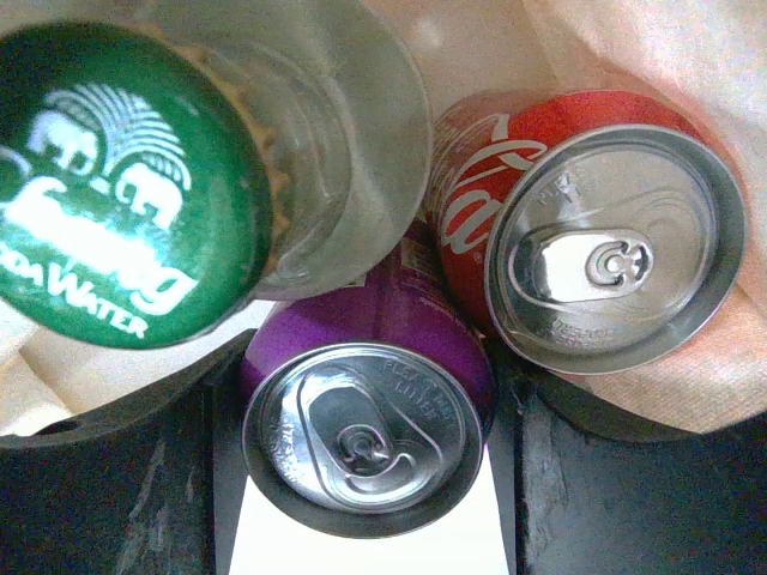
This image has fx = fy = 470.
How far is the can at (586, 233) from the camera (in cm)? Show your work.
True size ≈ 6.4 cm
Opposite edges: (584, 91), (588, 373)
Size in the image = sqrt((588 - 584)^2 + (373 - 91)^2) = 282 px
Depth = focal length * true size / size in the image = 470 * 6.4 / 282 = 10.7 cm
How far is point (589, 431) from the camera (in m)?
0.074
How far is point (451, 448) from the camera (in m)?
0.095
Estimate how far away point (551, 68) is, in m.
0.171
